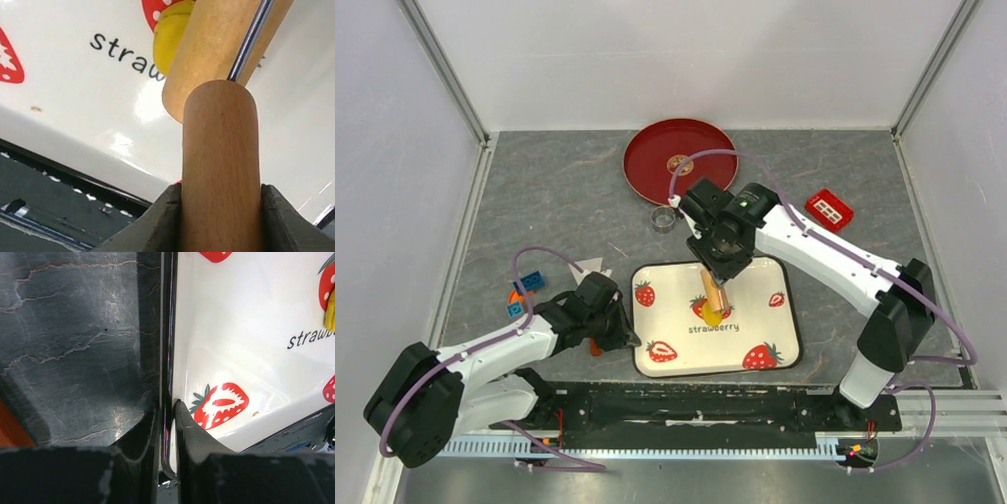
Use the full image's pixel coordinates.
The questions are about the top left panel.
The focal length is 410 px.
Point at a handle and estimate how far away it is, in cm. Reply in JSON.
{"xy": [221, 163], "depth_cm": 12.9}
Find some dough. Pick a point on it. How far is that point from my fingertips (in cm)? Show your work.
Where the fingertips would meet: pixel (223, 192), depth ~ 14.9 cm
Dough: pixel (168, 35), depth ~ 24.9 cm
Ahead = object depth - fingertip depth = 24.9 - 14.9 = 10.0 cm
Right of the fingertips ~ -3.4 cm
Down from the fingertips ~ -8.4 cm
Distance = sqrt(ahead**2 + right**2 + down**2) = sqrt(10.0**2 + (-3.4)**2 + (-8.4)**2) = 13.5 cm
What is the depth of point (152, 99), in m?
0.29
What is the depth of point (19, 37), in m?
0.26
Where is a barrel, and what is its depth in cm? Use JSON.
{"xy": [230, 16], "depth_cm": 17.6}
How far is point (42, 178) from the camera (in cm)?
33.4
